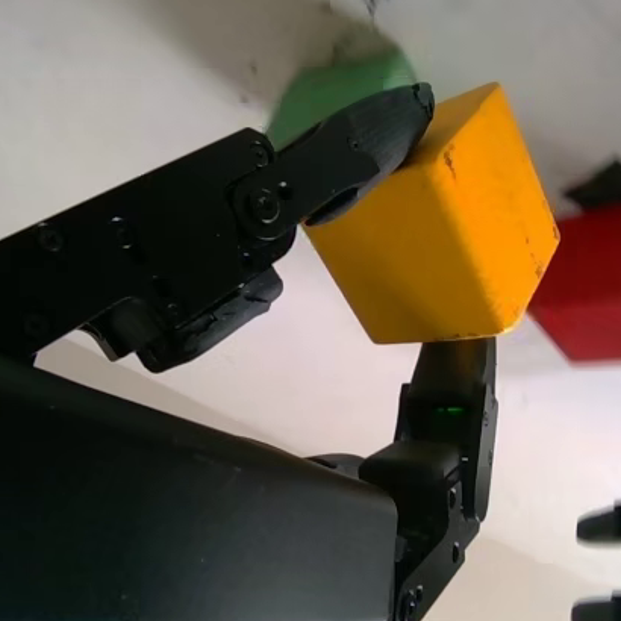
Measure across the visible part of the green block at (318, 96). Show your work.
Actual size ≈ 5.4 cm
Opposite edges: (269, 120), (404, 55)
Size in the image = √((404 − 269)² + (120 − 55)²) = 150 px
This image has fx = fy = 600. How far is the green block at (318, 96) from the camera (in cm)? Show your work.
Distance from the camera = focal length × actual size ÷ size in the image = 600 × 5.4 ÷ 150 = 21.6 cm
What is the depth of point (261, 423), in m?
0.726
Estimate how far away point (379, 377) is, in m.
0.480
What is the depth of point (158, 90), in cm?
26.6
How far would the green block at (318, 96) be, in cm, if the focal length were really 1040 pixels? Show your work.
Distance from the camera = focal length × actual size ÷ size in the image = 1040 × 5.4 ÷ 150 = 37.4 cm
